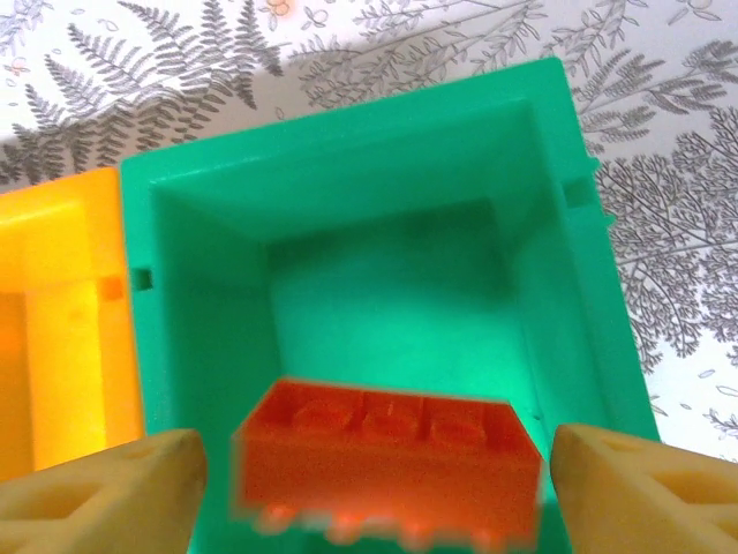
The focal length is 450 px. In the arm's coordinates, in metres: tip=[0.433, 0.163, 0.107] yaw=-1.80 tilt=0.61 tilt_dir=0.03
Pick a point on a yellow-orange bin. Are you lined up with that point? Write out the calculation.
Yellow-orange bin: at (70, 395)
Spot straight below the gripper: (378, 448)
Gap right in the picture ≈ -0.153 m
Gap up in the picture ≈ 0.001 m
Picture right, in the arm's axes = (cos(yaw), sin(yaw)) = (cos(-1.80), sin(-1.80)) = (-0.227, -0.974)
Picture up, in the arm's axes = (-sin(yaw), cos(yaw)) = (0.974, -0.227)
Move = gap right × picture right + gap up × picture up = -0.153 × (-0.227, -0.974) + 0.001 × (0.974, -0.227) = (0.036, 0.149) m
New position = tip + move = (0.433, 0.163) + (0.036, 0.149) = (0.469, 0.312) m
Length of the move = √(0.036² + 0.149²) = 0.153 m
Lined up (within 0.02 m)? 0.153 ≥ 0.02, so no
